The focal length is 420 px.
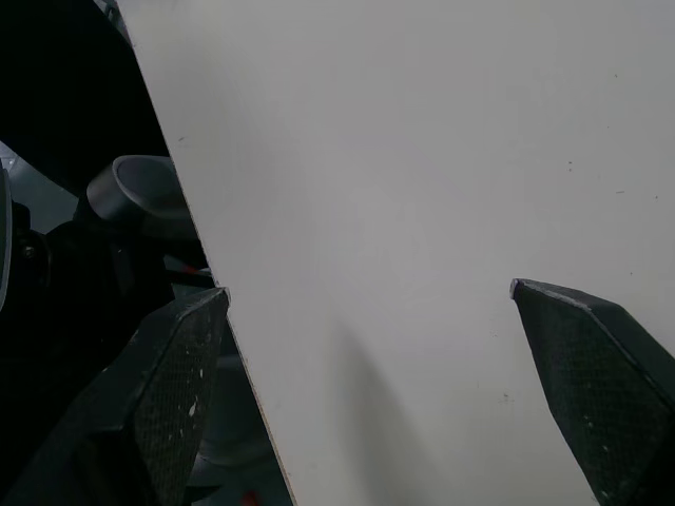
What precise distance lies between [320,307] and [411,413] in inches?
2.09

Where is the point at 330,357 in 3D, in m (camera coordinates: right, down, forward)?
(0.000, 0.039, 0.157)

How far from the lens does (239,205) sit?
20.6 centimetres

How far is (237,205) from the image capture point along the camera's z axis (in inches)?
8.10

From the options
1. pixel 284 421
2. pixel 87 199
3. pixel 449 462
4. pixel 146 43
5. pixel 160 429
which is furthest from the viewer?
pixel 87 199

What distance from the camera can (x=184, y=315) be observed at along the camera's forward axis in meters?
0.076

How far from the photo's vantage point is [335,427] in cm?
14.7

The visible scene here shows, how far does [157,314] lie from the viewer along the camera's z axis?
0.257 feet

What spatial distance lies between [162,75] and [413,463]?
0.267 m

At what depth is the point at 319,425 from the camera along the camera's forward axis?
0.490 ft

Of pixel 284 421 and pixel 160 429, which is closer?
pixel 160 429

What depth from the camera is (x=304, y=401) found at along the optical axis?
154 millimetres

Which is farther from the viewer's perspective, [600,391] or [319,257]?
[319,257]

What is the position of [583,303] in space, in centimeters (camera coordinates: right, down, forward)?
(4.7, 0.9, 7.6)

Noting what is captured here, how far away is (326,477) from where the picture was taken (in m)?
0.142

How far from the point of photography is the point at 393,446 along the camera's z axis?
13.7 cm

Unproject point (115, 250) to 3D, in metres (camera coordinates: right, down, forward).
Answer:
(-0.205, -0.003, 0.392)

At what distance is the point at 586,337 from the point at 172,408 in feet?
0.238

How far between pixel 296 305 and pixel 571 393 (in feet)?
0.362

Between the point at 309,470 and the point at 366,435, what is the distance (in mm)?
24

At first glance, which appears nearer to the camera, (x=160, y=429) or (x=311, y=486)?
(x=160, y=429)

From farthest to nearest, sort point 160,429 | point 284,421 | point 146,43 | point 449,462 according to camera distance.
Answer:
1. point 146,43
2. point 284,421
3. point 449,462
4. point 160,429
